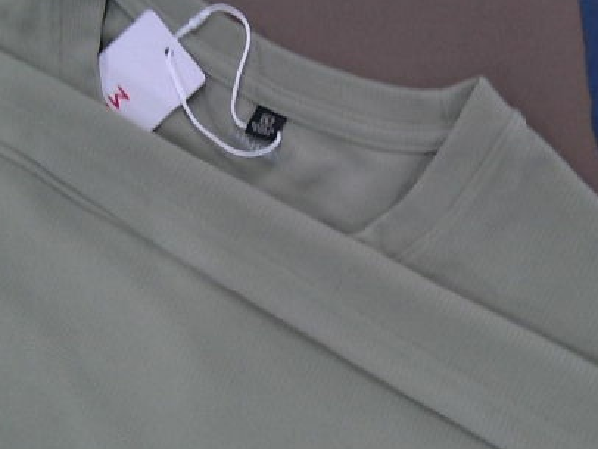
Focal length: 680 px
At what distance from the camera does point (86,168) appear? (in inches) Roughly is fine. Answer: I'd say 12 in.
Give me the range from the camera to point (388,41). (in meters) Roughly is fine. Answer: Somewhere near 0.29 m.
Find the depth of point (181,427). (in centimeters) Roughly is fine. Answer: Close to 32 cm.
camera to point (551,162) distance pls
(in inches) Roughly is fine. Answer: 11 in from the camera.
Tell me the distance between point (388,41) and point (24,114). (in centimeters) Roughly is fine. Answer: Just about 17 cm.
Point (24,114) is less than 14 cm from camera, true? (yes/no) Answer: No.
